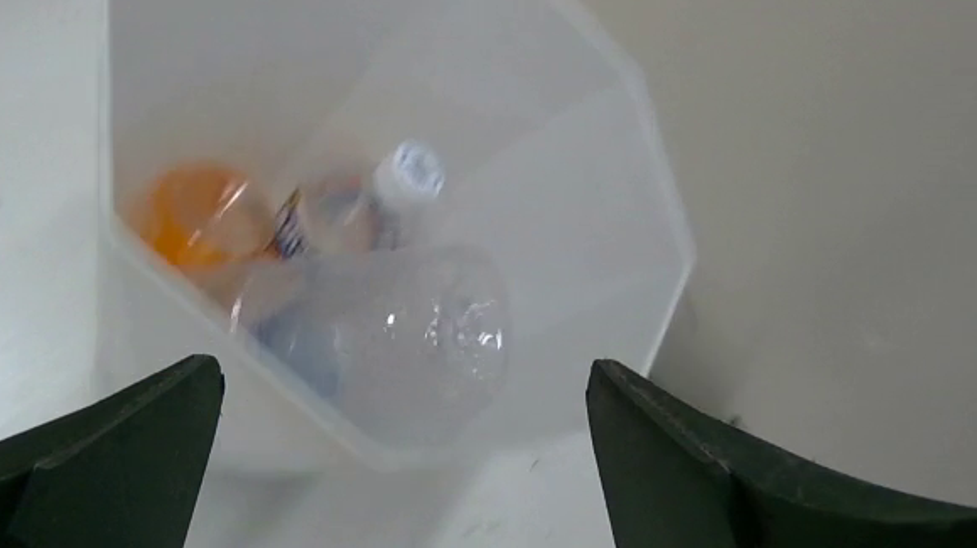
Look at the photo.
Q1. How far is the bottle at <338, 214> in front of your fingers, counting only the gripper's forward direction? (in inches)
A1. 6.2in.

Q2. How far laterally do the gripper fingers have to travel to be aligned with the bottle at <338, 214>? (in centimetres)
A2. Left: 3.8cm.

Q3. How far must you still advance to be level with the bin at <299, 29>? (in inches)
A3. 7.3in.

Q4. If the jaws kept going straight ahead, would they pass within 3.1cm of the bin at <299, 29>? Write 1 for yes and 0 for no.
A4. 0

